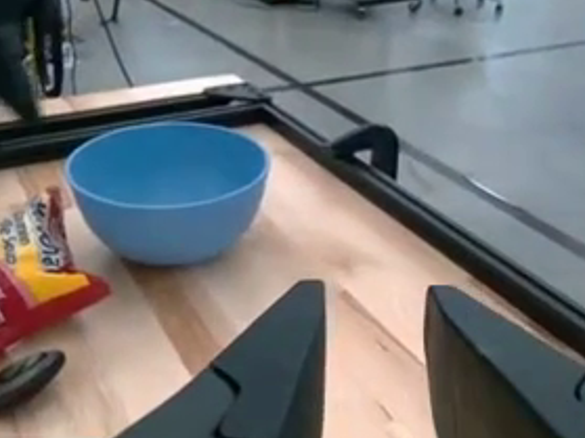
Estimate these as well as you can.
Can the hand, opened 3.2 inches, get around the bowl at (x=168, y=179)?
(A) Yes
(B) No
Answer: (B)
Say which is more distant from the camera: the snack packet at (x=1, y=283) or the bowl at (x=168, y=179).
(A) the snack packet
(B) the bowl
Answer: (B)
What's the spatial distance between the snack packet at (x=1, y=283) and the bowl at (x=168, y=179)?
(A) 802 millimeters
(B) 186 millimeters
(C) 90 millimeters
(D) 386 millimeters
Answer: (B)
